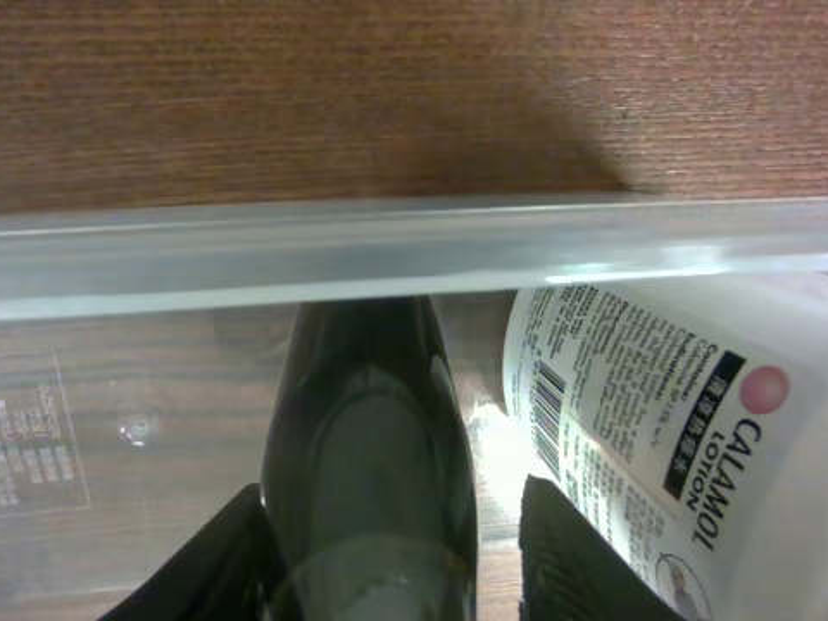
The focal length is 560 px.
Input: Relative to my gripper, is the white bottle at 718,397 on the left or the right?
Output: right
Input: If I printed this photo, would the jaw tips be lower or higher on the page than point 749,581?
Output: higher
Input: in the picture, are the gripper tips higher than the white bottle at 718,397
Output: no
